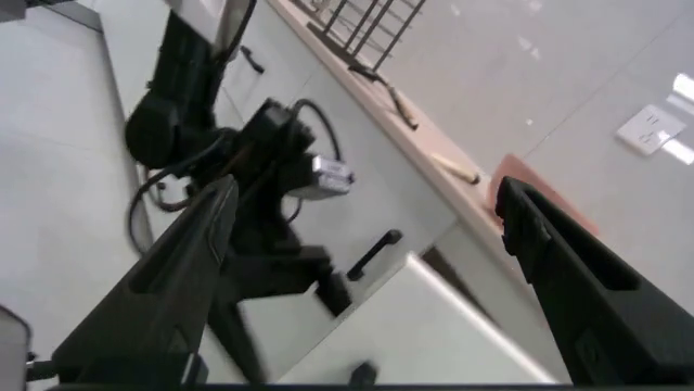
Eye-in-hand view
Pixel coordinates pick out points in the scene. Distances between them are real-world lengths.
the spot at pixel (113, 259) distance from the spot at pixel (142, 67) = 67 cm
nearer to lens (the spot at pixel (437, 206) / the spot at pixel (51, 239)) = The spot at pixel (437, 206)
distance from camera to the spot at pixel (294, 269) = 29 cm
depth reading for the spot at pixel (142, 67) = 120 cm
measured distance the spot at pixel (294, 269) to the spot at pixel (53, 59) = 168 cm
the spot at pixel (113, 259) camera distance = 92 cm
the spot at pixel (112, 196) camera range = 107 cm
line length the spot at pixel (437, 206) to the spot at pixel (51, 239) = 94 cm
